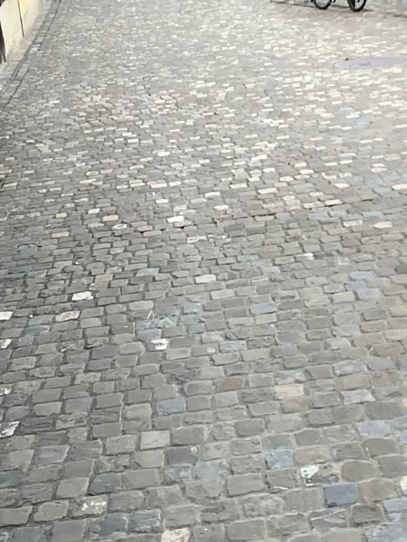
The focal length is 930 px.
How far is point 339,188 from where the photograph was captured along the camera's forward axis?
490 centimetres

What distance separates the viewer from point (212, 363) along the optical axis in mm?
3313

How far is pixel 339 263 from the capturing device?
158 inches

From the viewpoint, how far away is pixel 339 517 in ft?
7.76

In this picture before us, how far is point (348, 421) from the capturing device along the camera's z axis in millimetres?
2819

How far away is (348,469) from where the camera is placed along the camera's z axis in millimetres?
2570

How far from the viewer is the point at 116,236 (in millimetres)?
4730

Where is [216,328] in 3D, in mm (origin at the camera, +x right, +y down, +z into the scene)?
(52, 221, 3577)

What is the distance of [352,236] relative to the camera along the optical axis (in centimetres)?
429

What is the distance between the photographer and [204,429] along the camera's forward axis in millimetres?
2887
